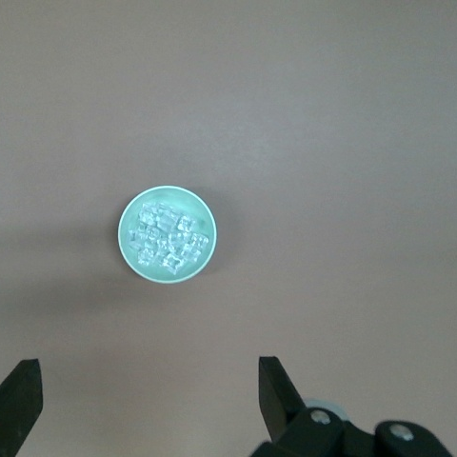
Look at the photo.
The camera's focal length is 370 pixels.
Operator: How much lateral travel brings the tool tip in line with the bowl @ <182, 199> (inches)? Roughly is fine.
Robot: right 1
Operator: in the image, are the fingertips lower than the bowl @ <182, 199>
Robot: yes
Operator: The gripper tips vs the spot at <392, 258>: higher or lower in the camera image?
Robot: lower
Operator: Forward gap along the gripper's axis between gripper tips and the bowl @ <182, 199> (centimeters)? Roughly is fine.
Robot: 36
